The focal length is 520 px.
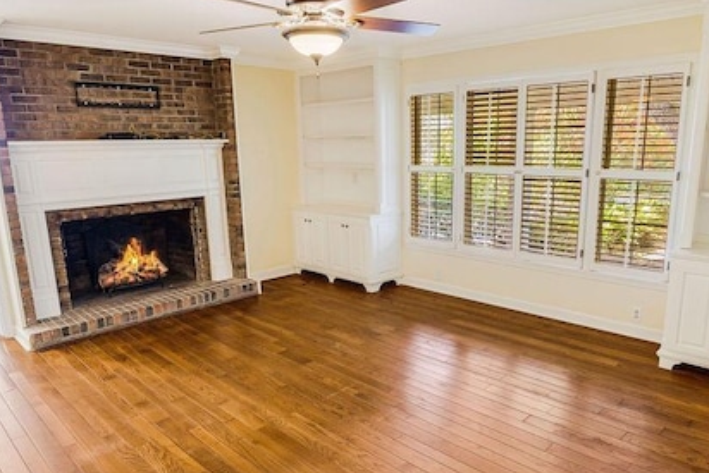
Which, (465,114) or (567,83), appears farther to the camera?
(465,114)

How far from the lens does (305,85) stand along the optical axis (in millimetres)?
6455

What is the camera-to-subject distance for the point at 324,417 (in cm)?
316

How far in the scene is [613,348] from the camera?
13.3 feet

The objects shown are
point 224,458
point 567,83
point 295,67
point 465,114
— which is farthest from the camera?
point 295,67

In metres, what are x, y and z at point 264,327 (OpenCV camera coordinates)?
(-0.82, 0.84, 4.76)

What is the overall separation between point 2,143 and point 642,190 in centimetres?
516

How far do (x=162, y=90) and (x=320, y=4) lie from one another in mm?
3293

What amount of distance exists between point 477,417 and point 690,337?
5.67 ft

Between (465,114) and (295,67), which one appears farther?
(295,67)

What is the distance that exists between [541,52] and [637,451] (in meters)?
3.36

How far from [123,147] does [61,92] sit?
25.6 inches

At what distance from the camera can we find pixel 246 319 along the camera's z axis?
5.01 m

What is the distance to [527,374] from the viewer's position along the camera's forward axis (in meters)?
3.65

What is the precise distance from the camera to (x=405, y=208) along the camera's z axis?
234 inches

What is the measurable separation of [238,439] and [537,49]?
3.97 metres

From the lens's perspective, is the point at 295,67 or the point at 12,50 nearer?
the point at 12,50

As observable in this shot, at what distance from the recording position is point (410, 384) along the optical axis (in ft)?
11.7

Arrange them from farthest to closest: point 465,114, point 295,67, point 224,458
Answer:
1. point 295,67
2. point 465,114
3. point 224,458

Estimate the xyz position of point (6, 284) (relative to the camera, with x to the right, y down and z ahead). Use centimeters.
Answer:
(-301, 43, 465)

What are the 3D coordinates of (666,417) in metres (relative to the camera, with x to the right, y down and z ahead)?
(1.90, 1.10, 3.02)

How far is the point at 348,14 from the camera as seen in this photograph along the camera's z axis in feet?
8.97

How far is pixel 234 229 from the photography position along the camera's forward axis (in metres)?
5.92
